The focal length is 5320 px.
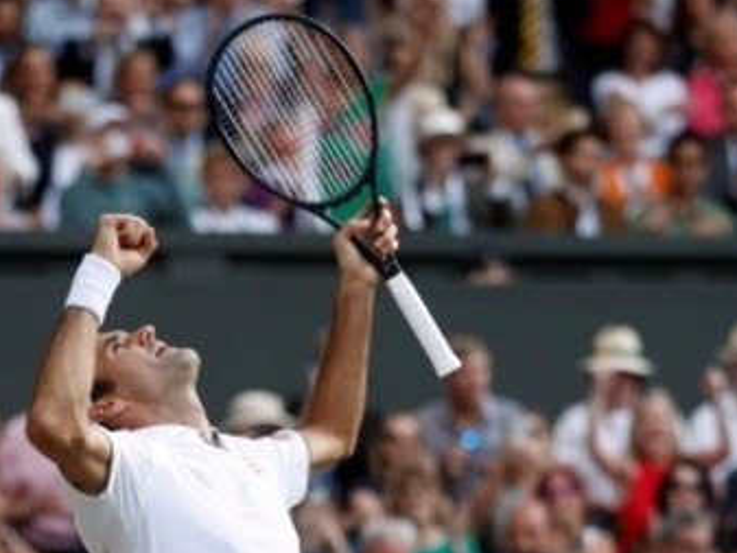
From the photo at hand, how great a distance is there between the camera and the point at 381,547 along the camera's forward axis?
17349 mm

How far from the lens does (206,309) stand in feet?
64.7

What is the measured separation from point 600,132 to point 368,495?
11.1 ft

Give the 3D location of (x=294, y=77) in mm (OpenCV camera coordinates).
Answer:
(-182, -487, 13011)

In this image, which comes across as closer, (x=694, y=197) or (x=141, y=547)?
(x=141, y=547)

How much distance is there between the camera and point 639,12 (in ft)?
72.1

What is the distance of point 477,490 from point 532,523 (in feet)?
2.18

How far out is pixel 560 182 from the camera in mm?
20535

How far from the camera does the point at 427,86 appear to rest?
20.6 meters

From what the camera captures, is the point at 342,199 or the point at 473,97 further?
the point at 473,97

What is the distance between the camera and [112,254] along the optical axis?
1145 centimetres

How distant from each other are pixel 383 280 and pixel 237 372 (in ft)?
24.9

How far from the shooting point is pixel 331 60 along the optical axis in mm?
12670

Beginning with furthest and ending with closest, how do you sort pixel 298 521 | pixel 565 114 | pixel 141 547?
pixel 565 114, pixel 298 521, pixel 141 547

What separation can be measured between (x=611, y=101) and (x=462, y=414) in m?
2.33

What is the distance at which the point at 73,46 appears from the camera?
813 inches

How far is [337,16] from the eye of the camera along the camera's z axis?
21449 mm

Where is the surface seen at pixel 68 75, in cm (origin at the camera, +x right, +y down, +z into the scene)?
(-116, -78, 2059)

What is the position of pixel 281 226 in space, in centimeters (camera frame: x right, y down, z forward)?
(-33, -19, 2014)

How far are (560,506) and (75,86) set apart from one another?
3316 mm

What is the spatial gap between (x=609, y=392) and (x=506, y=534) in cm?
165

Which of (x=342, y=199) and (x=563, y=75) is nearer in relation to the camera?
(x=342, y=199)

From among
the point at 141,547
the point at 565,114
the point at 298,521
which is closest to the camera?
the point at 141,547
